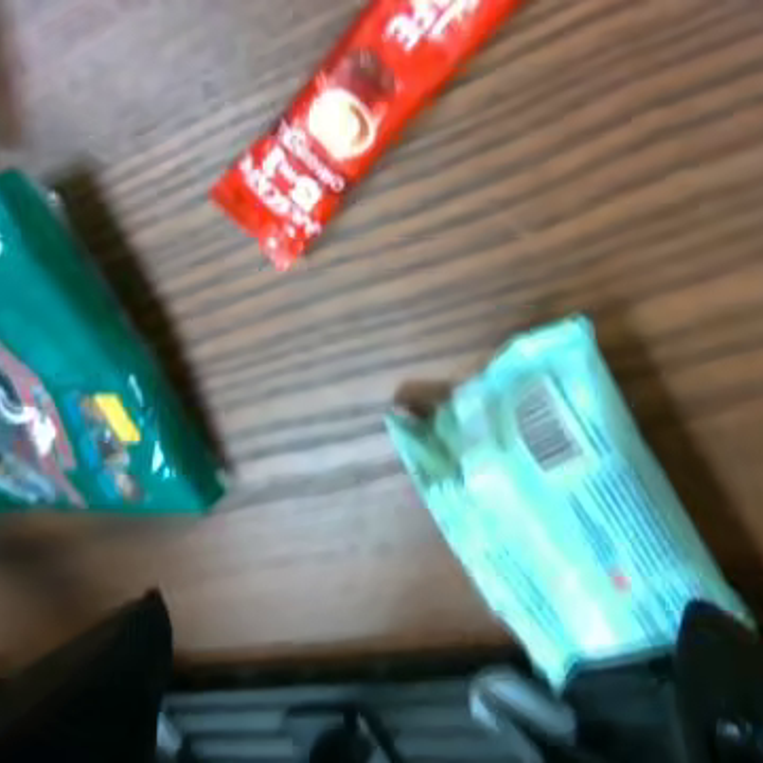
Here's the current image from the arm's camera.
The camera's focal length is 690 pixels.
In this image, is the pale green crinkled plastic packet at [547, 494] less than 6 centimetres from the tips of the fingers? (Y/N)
N.
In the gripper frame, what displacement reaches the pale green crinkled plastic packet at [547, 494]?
3.6 centimetres to the right, 4.2 centimetres down, 9.5 centimetres forward.
